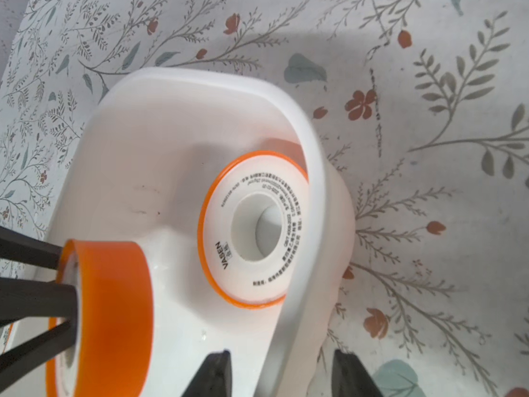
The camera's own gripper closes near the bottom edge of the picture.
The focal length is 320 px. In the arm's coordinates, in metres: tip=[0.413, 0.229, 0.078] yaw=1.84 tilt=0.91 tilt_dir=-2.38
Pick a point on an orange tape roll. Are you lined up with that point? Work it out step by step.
Orange tape roll: at (94, 377)
Going straight down, the gripper lands at: (281, 373)
Error right in the picture ≈ -0.079 m
Error up in the picture ≈ -0.007 m
Picture right, in the arm's axes = (cos(yaw), sin(yaw)) = (cos(1.84), sin(1.84)) = (-0.266, 0.964)
Picture up, in the arm's axes = (-sin(yaw), cos(yaw)) = (-0.964, -0.266)
Move = error right × picture right + error up × picture up = -0.079 × (-0.266, 0.964) + (-0.007) × (-0.964, -0.266) = (0.028, -0.074) m
New position = tip + move = (0.413, 0.229) + (0.028, -0.074) = (0.441, 0.155) m
Distance to move = √(0.028² + (-0.074)²) = 0.079 m
Lined up (within 0.02 m)? 0.079 ≥ 0.02, so no
